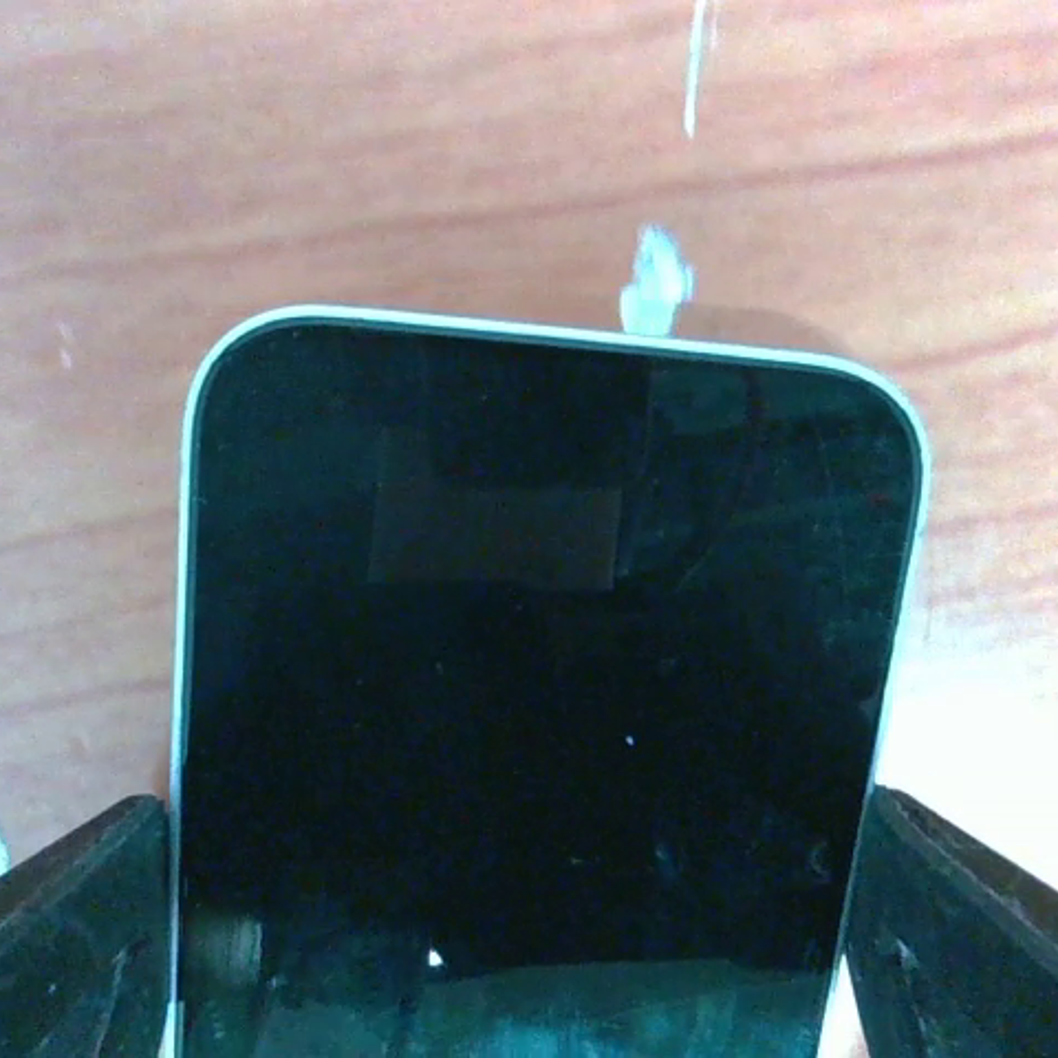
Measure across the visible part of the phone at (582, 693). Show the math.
True size: about 7.2 cm
Edge pixels: (178, 678), (878, 705)
Apparent size = sqrt((878 - 178)^2 + (705 - 678)^2) = 701 px
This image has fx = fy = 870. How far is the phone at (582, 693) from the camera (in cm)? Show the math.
Distance from the camera = focal length * true size / apparent size = 870 * 7.2 / 701 = 8.9 cm
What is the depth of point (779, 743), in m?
0.090
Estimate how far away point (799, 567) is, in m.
0.086
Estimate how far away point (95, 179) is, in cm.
8.3
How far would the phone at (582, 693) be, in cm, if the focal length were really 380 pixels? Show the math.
Distance from the camera = focal length * true size / apparent size = 380 * 7.2 / 701 = 3.9 cm
